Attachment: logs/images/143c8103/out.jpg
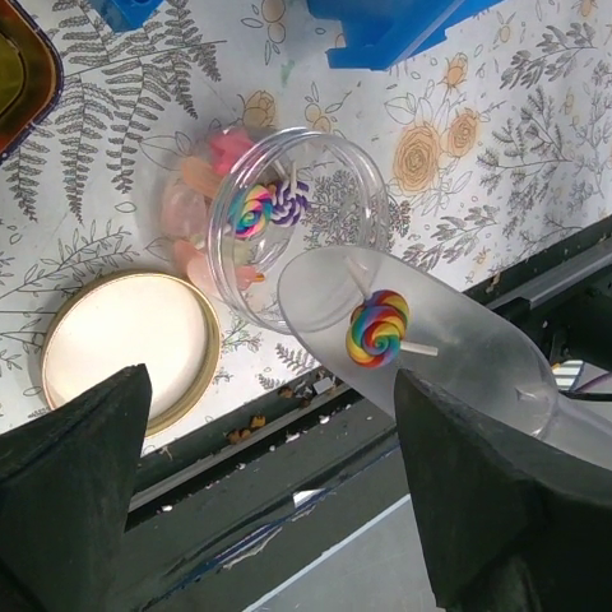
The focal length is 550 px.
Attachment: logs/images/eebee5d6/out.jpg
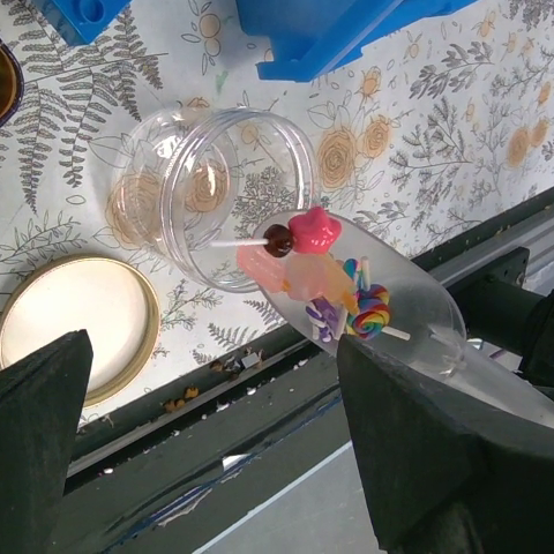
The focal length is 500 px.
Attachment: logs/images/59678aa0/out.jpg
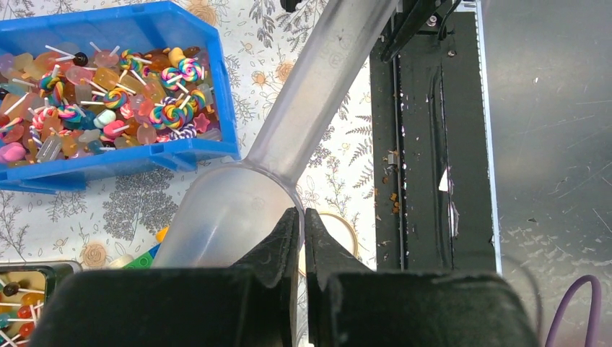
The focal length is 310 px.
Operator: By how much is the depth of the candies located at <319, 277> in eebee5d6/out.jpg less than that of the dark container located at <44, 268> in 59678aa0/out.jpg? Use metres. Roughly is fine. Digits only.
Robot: 0.10
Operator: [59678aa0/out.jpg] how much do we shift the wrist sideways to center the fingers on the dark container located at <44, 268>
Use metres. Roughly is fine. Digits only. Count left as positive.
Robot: +0.28
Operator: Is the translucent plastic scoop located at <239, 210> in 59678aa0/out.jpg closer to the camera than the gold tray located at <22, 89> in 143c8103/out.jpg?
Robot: Yes.
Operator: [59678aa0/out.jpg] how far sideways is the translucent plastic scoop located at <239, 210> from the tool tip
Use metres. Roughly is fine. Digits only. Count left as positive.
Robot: +0.03
